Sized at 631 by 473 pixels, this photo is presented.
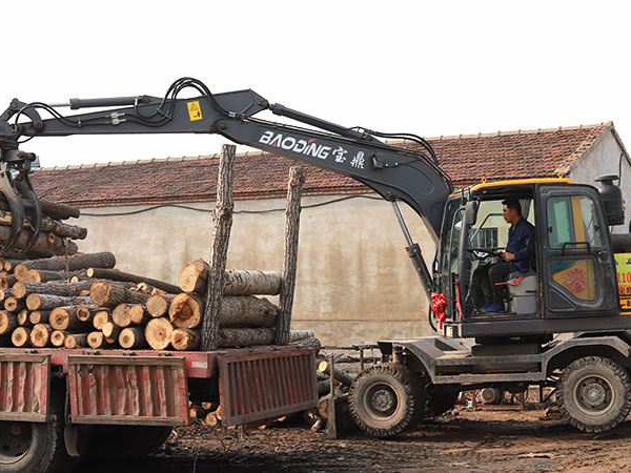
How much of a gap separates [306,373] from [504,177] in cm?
1137

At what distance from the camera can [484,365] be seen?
11.1 m

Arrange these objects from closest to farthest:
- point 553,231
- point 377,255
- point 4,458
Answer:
point 4,458 → point 553,231 → point 377,255

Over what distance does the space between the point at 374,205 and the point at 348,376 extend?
8.52 m

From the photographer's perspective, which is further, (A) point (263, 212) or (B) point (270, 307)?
(A) point (263, 212)

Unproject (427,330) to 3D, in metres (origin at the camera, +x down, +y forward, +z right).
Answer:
(2.20, 20.24, 2.62)

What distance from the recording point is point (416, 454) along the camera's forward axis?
10.2 meters

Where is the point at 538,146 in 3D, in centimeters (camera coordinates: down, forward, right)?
(-224, 2153, 557)

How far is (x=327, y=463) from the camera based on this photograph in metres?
9.49

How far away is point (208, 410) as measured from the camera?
365 inches

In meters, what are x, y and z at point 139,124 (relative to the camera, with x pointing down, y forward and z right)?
(-1.44, 11.18, -2.27)

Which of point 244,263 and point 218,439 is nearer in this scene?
point 218,439

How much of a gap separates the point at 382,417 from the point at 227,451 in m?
2.23

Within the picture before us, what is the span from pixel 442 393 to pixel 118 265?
1431 cm

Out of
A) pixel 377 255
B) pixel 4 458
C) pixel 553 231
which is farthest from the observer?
pixel 377 255

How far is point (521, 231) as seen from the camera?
1058 centimetres

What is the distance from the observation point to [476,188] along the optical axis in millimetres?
10538

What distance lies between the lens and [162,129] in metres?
11.2

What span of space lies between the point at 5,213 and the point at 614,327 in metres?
7.43

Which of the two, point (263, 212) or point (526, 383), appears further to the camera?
point (263, 212)

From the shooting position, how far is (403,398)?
1126cm

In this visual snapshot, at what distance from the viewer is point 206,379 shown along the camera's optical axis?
8478 mm

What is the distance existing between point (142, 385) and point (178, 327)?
0.65m
